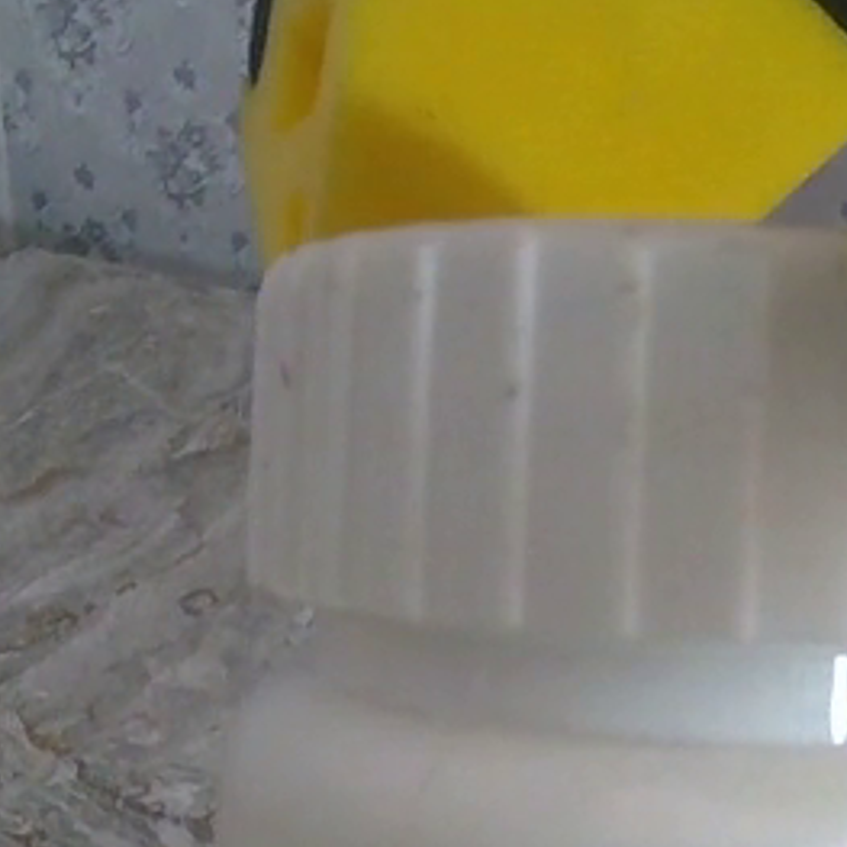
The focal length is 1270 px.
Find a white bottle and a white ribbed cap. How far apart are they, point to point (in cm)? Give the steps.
White bottle: pixel (655, 832), depth ~ 4.7 cm
White ribbed cap: pixel (539, 429), depth ~ 4.7 cm
Difference across the image ~ 1.5 cm
Depth difference = 4.7 - 4.7 = 0.0 cm
Total distance = sqrt(difference across the image**2 + depth difference**2) = sqrt(1.5**2 + 0.0**2) = 1.5 cm
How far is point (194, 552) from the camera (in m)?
0.443
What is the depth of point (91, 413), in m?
0.509
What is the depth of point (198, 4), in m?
0.629
